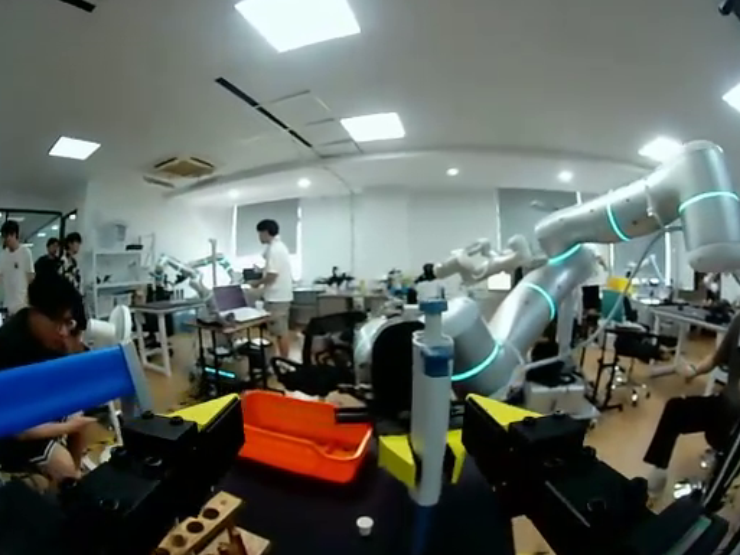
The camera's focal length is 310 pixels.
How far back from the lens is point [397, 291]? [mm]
4160
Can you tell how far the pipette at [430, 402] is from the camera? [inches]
7
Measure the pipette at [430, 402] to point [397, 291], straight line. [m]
4.01
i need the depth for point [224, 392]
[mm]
2213
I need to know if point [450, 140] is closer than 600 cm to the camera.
Yep
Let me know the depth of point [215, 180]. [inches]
166
